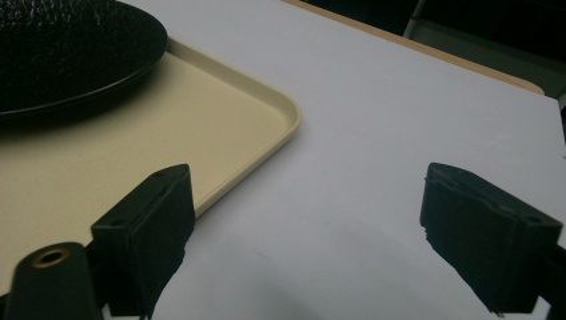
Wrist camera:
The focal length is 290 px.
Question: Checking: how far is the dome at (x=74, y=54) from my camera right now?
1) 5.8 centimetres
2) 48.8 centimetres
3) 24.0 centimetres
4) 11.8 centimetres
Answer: 3

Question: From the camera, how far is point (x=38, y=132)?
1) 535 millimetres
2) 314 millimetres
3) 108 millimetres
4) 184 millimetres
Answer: 4

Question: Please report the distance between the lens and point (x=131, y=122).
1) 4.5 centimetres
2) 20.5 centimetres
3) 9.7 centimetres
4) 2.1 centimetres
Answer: 2

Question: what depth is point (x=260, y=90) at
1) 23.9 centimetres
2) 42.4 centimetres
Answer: 1

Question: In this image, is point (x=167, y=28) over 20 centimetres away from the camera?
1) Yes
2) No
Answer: 1

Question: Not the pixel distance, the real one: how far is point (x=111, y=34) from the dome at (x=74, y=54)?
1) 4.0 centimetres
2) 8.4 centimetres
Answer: 1

